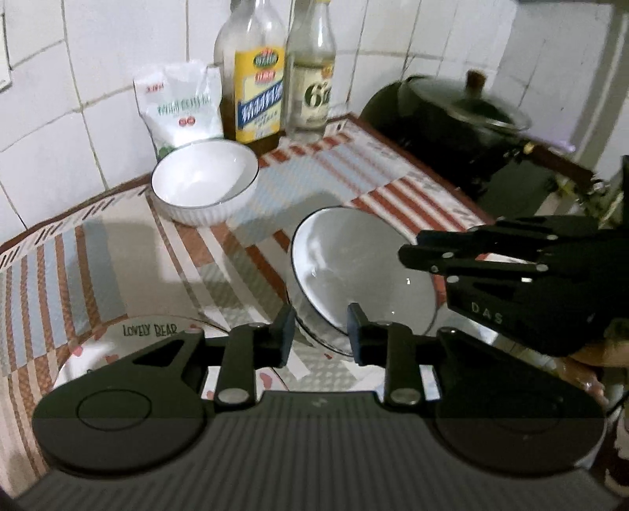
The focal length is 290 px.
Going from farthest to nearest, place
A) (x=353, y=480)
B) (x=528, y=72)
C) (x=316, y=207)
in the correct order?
(x=528, y=72)
(x=316, y=207)
(x=353, y=480)

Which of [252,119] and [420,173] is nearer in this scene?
[252,119]

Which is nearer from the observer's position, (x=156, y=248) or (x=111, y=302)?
(x=111, y=302)

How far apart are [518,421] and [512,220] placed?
0.184 meters

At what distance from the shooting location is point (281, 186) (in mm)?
376

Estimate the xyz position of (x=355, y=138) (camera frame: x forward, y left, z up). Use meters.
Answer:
(0.484, -0.066, 0.181)

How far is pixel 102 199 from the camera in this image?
1.088ft

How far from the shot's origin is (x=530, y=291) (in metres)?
0.112

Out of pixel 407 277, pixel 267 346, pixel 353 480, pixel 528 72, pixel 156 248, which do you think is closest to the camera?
pixel 353 480

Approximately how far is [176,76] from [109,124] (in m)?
0.108

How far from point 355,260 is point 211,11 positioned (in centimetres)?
34.8

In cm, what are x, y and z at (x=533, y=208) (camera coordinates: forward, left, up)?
(59.2, -54.9, 8.8)

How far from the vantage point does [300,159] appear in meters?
0.420

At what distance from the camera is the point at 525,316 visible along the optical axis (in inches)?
4.03

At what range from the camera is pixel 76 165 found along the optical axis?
11.14 inches

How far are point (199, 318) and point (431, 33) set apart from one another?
2.335 feet

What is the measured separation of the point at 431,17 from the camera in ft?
1.546

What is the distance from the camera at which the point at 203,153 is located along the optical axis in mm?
324

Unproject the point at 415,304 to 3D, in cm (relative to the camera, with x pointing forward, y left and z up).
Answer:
(20.7, -7.3, -4.5)

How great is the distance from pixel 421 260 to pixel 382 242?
0.041 m

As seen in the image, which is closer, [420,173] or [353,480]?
[353,480]

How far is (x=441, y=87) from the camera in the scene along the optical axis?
17.61 inches

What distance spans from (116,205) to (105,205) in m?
0.020
